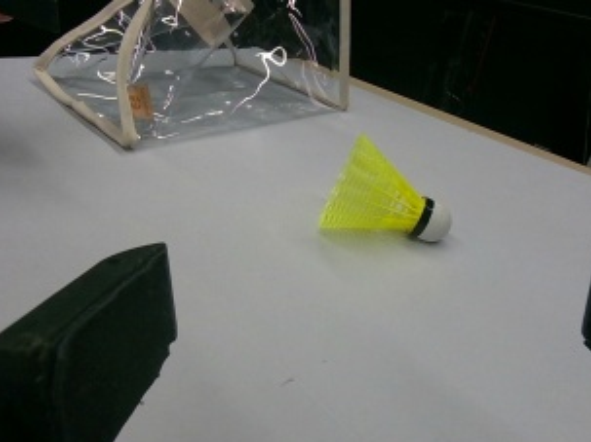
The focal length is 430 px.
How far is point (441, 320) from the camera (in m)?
0.22
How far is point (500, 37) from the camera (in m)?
1.79
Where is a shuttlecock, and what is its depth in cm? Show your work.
Location: (375, 203)
Opposite edges: (337, 180), (445, 234)
Size in the image = sqrt((445 - 337)^2 + (234 - 180)^2) = 121 px
Physical size: about 7.9 cm
Depth = focal length * physical size / size in the image = 430 * 7.9 / 121 = 28.1 cm
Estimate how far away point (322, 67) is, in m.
0.47
